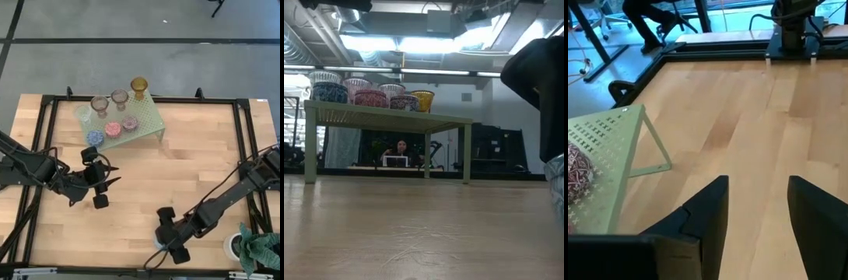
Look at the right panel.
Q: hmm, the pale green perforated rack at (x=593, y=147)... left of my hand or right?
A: For the pale green perforated rack at (x=593, y=147), it's left.
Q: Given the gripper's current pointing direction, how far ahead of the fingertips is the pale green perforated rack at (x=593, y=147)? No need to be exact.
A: Looks like 20 cm.
